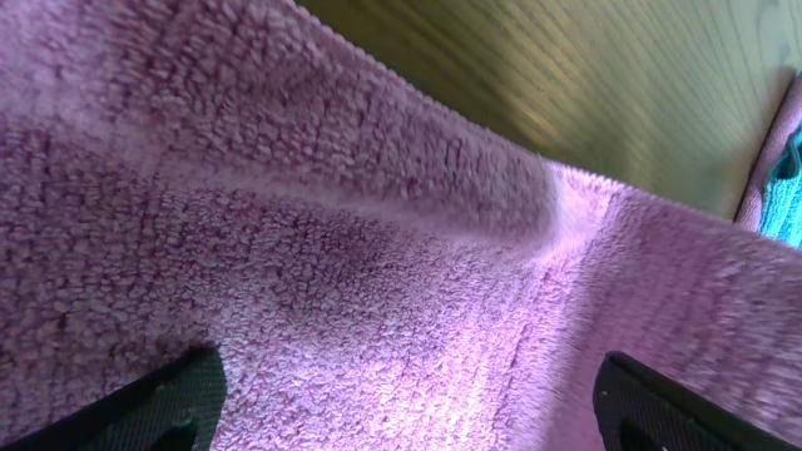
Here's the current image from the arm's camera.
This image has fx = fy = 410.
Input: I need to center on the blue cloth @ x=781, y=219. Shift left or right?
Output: right
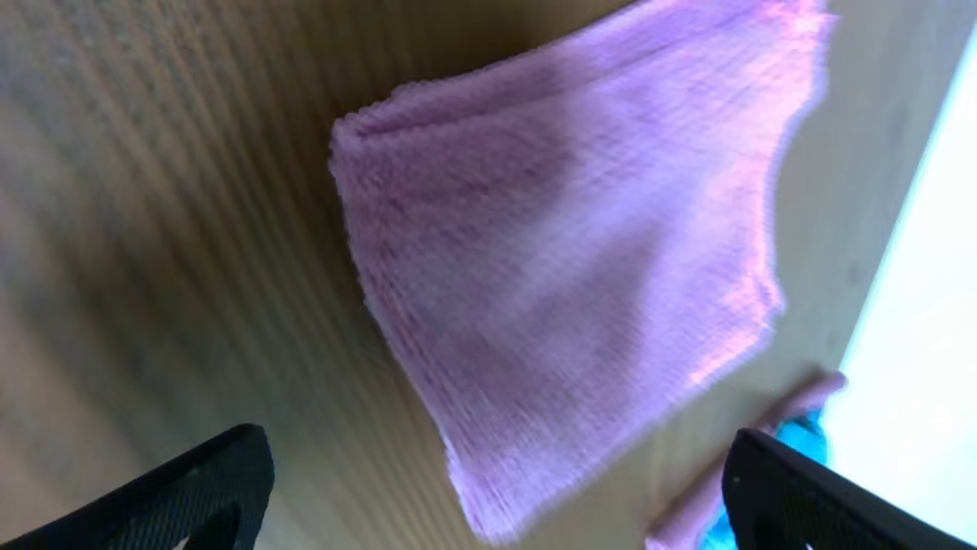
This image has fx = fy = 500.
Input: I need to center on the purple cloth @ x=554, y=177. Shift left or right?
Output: right
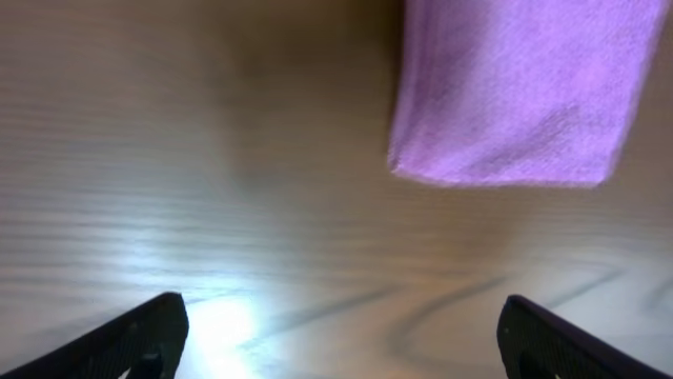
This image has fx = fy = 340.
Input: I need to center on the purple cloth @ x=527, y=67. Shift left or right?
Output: right
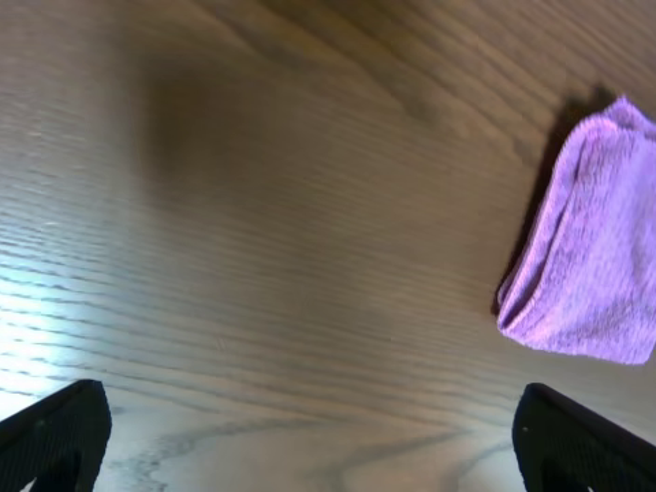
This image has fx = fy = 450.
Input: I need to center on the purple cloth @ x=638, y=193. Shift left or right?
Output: right
